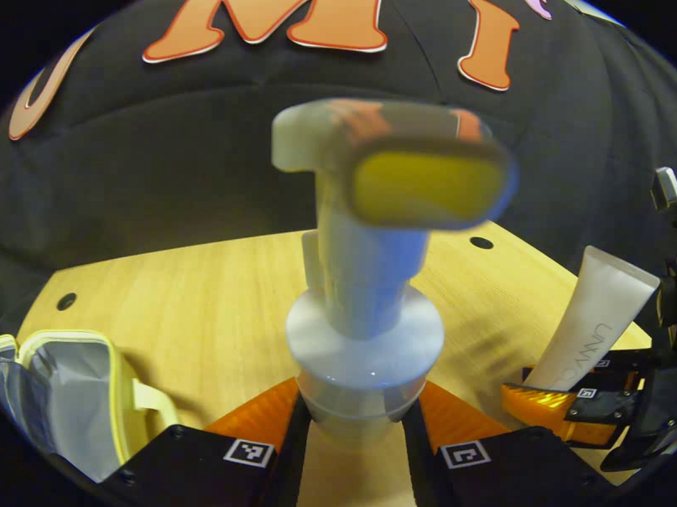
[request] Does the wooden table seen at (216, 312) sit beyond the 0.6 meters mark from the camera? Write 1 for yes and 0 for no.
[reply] 0
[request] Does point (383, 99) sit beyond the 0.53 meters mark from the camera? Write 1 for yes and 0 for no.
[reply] 0
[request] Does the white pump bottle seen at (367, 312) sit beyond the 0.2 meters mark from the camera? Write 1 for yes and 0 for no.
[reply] 0
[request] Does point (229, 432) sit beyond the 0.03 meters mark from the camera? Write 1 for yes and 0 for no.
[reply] 1
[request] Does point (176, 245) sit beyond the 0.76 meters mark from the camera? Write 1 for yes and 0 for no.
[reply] 0
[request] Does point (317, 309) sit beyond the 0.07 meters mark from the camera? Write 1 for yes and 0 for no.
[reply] 1
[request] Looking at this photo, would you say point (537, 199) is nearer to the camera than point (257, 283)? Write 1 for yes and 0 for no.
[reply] 0
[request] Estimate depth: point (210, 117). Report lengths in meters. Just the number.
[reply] 0.322
